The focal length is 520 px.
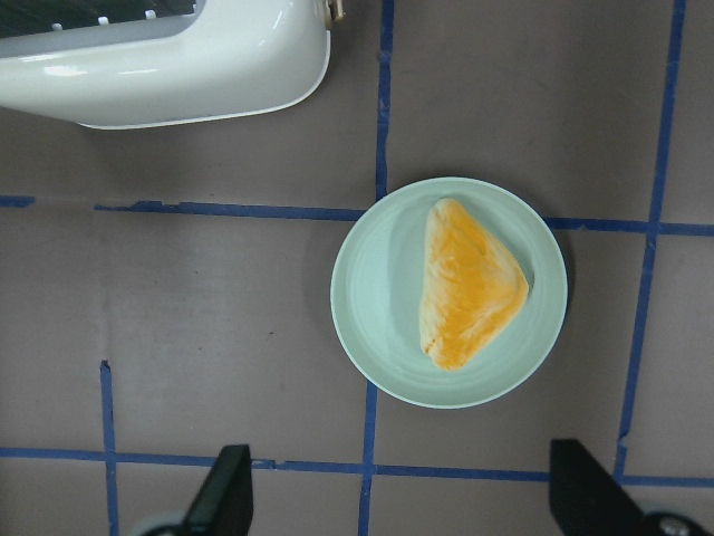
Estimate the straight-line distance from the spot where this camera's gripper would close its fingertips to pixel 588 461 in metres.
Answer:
0.055

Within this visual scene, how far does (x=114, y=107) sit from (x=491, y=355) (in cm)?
35.1

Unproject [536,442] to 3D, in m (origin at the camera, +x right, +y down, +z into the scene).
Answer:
(0.165, 0.163, 0.484)

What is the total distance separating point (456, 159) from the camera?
0.440m

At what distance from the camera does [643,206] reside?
444 millimetres

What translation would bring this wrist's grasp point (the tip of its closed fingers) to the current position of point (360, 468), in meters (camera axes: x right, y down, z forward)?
(-0.010, 0.132, 0.331)

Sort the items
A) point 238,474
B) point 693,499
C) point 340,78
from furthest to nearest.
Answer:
1. point 693,499
2. point 340,78
3. point 238,474

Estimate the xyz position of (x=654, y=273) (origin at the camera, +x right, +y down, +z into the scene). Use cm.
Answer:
(25.9, 0.4, 45.4)

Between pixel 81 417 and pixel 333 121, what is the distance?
0.359 m

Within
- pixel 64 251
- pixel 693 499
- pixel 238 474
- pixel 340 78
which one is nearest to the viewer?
pixel 238 474

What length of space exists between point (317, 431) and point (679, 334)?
1.116 feet

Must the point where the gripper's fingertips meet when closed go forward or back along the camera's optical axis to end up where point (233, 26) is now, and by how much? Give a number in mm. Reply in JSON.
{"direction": "forward", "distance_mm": 113}

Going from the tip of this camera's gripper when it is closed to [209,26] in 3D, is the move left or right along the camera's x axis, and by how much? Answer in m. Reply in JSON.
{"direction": "left", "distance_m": 0.091}

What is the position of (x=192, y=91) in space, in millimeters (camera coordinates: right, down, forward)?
(-99, -105, 309)

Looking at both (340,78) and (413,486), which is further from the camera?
(413,486)

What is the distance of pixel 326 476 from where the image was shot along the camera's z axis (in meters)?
0.493

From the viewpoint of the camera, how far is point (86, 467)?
496mm

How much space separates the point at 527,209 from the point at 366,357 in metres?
0.184

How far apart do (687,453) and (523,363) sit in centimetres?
19.1

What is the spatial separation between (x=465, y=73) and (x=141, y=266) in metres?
0.325

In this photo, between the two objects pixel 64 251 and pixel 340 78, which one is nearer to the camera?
pixel 340 78

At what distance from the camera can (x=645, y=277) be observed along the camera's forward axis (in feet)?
1.494

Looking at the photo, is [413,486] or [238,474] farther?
[413,486]

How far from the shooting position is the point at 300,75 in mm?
358

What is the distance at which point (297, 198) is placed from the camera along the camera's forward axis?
1.469 feet

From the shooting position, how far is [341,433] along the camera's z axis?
1.593 ft

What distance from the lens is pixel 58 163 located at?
446 mm
